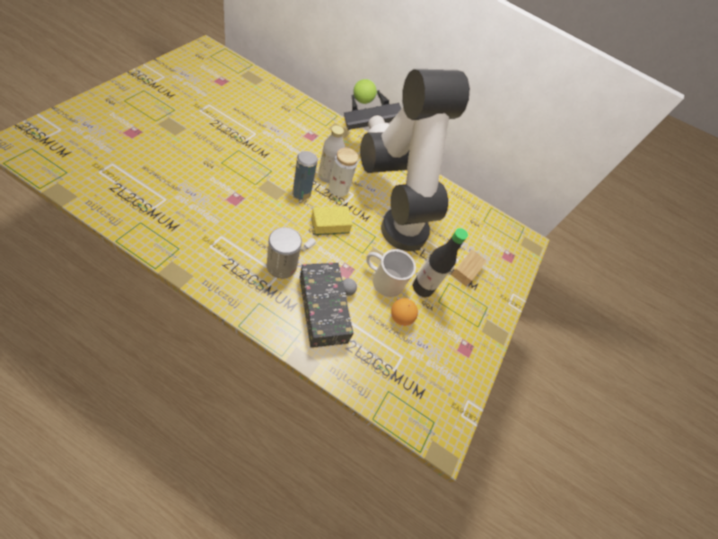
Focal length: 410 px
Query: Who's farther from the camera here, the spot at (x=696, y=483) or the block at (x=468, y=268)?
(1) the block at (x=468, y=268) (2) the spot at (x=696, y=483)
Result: (2)
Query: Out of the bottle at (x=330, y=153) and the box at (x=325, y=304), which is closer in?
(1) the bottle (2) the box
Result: (2)
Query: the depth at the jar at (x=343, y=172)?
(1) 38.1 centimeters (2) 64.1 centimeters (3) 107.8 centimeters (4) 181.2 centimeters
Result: (3)
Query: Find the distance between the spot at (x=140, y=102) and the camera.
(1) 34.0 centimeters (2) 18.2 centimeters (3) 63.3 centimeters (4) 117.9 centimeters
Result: (4)
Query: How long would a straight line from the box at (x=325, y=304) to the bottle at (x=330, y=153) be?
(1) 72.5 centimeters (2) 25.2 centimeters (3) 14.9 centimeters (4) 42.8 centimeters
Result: (4)
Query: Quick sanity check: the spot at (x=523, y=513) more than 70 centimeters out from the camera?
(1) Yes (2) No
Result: (1)
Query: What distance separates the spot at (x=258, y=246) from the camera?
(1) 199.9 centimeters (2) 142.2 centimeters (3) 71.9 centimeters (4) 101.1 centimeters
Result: (4)
